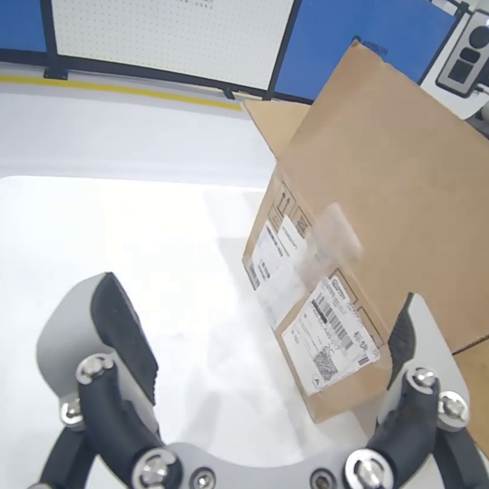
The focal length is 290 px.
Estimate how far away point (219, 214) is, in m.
0.461
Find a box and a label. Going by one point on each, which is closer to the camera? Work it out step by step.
Box: pixel (387, 199), depth ≈ 19.7 cm
Label: pixel (328, 343), depth ≈ 26.6 cm
Compare the depths: 19.7 < 26.6
Closer: box
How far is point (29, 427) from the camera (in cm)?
23.0
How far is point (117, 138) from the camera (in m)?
1.575
